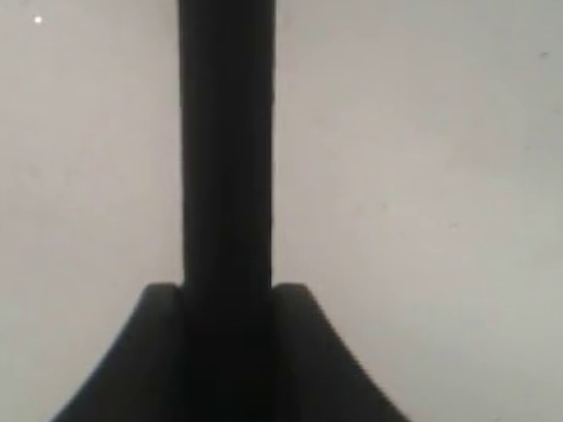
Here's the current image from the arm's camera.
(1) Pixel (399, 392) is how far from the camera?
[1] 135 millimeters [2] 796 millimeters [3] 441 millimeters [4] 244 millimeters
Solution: 4
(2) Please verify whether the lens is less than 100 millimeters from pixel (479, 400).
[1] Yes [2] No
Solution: 2
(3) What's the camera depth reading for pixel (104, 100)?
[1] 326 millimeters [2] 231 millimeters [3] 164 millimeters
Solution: 3
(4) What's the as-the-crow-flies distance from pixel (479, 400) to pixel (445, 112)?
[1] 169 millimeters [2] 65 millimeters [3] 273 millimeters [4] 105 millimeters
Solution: 4
